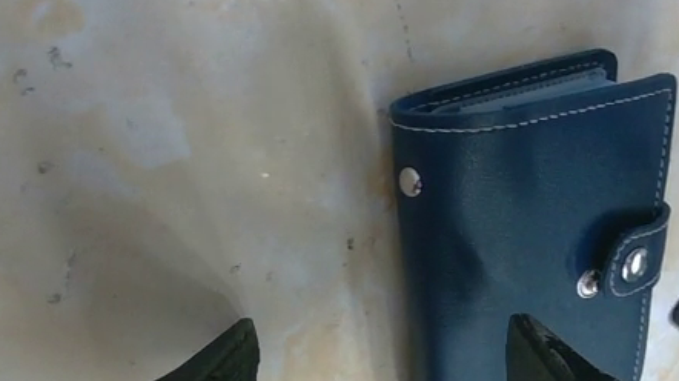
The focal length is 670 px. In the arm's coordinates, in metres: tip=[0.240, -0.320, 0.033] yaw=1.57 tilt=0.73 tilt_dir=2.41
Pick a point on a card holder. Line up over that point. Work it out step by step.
Card holder: pixel (532, 145)
Spot straight below the gripper: (347, 301)
Error right in the picture ≈ 0.035 m
Error up in the picture ≈ 0.039 m
Picture right, in the arm's axes = (cos(yaw), sin(yaw)) = (cos(1.57), sin(1.57)) = (0.001, 1.000)
Picture up, in the arm's axes = (-sin(yaw), cos(yaw)) = (-1.000, 0.001)
Move = error right × picture right + error up × picture up = 0.035 × (0.001, 1.000) + 0.039 × (-1.000, 0.001) = (-0.039, 0.035) m
Goal = tip + move = (0.240, -0.320) + (-0.039, 0.035) = (0.201, -0.285) m
Distance to move = √((-0.039)² + 0.035²) = 0.052 m
Lined up already (within 0.02 m)? 0.052 ≥ 0.02, so no
